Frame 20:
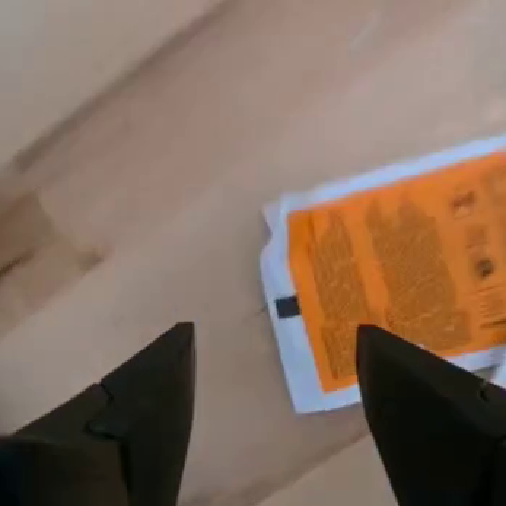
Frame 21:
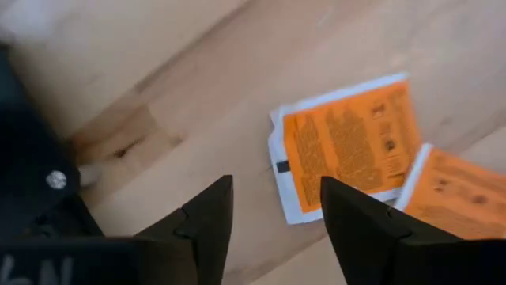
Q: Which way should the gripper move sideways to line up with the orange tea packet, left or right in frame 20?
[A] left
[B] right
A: B
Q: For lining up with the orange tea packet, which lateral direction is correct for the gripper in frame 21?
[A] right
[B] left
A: A
